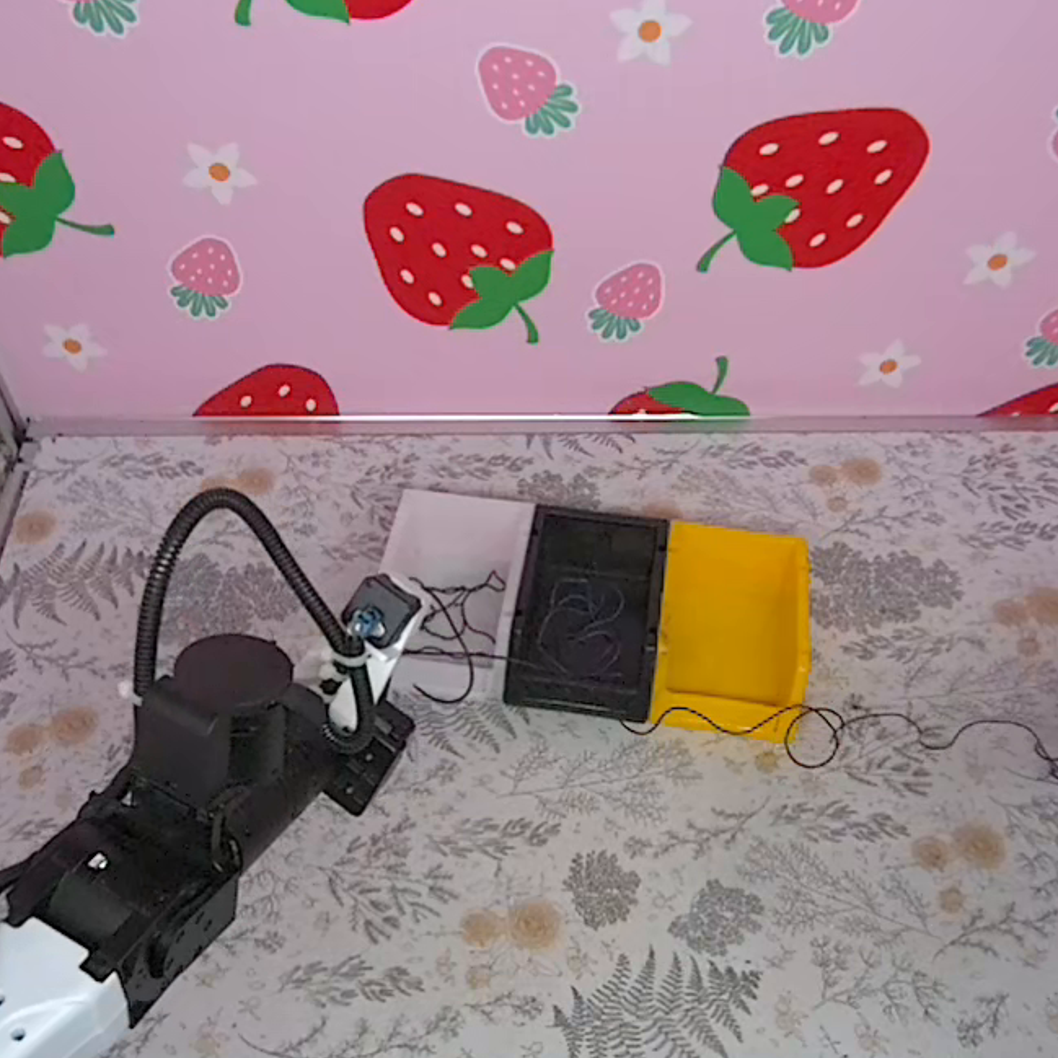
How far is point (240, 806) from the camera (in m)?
0.603
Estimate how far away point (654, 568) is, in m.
1.026
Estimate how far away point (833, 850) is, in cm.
94.3
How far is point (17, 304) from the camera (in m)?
1.149
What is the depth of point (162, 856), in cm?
58.3
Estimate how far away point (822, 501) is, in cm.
118.2
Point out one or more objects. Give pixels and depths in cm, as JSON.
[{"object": "black cable in bin", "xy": [571, 633], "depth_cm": 106.3}, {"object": "black plastic bin", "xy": [590, 587], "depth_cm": 106.7}, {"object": "yellow plastic bin", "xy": [736, 659], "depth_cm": 104.4}]
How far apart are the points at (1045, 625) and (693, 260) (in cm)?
46.7
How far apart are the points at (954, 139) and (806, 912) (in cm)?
66.2
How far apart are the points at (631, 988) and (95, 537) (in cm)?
65.0
